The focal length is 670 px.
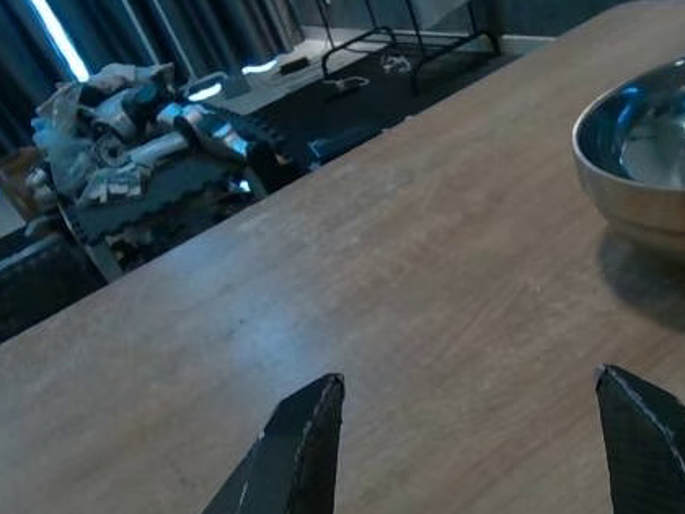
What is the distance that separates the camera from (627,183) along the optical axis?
27.3 cm

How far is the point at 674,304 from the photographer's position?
0.30m

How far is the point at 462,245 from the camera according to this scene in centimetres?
40.8

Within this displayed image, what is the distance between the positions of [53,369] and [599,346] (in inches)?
13.61

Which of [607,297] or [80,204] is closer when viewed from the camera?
[607,297]

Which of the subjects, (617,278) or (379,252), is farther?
(379,252)

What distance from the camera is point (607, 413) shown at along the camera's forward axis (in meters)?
0.10

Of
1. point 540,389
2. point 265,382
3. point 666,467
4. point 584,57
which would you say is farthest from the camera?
point 584,57

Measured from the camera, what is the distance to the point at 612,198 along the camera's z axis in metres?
0.29

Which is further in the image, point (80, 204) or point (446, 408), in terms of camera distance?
point (80, 204)

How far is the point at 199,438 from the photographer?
332 millimetres

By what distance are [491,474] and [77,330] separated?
0.34 meters

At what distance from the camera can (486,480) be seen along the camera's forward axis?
0.840 feet

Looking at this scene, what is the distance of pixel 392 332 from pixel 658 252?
0.467 ft

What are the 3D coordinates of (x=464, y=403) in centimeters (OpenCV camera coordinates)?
(5.6, 6.8, 29.5)

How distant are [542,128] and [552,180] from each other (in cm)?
9.4

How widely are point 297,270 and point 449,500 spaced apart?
0.739ft

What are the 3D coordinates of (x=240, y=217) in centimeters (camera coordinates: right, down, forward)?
(-8.2, -3.0, 55.6)

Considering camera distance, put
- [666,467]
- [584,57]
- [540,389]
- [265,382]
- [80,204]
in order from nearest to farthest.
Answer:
1. [666,467]
2. [540,389]
3. [265,382]
4. [584,57]
5. [80,204]

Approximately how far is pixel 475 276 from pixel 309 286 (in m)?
0.11

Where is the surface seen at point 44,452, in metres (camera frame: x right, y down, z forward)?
(-0.160, 0.107, 0.367)

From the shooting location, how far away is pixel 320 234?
48.4 centimetres

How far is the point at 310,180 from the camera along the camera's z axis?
22.67 inches
